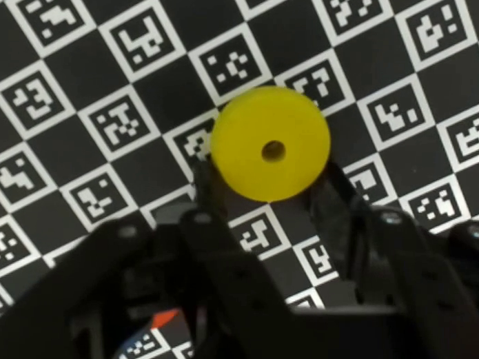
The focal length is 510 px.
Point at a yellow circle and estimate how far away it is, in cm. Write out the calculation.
Pixel: (270, 136)
Edge pixels: (221, 173), (321, 113)
Size in the image = √((321 - 221)² + (173 - 113)²) = 117 px
True size ≈ 3.4 cm
Distance = focal length · true size / size in the image = 510 · 3.4 / 117 = 14.8 cm
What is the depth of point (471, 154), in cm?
16.8
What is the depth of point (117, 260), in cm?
10.8
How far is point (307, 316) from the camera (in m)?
0.09
